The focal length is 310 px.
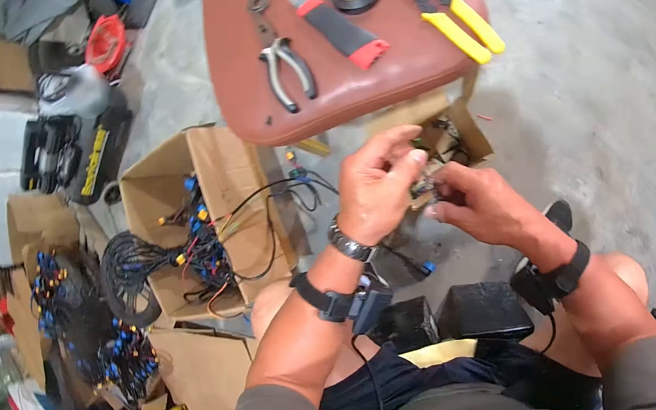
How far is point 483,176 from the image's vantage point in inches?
11.87

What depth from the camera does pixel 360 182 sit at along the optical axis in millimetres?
300

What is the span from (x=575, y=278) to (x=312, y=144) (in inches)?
26.29

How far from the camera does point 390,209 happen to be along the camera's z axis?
11.84 inches

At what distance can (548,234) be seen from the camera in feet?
0.897

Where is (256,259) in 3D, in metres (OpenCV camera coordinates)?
(-0.162, 0.122, 0.674)

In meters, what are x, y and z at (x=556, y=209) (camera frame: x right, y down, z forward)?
(0.590, 0.027, 0.654)

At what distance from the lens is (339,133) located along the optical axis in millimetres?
776

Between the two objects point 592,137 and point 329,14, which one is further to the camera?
point 592,137

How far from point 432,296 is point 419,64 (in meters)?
0.670

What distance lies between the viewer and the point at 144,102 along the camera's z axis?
1051 millimetres

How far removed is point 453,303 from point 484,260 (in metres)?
0.143

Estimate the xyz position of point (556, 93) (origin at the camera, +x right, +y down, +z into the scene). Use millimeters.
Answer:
(575, -282, 600)

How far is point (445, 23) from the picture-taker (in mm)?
284

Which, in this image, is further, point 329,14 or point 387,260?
point 387,260

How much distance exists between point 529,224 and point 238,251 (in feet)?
1.812

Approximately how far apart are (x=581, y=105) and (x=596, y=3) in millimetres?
357

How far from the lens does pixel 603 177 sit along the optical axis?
596 mm

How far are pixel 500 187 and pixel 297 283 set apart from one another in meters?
0.248

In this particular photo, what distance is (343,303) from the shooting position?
33.1 cm
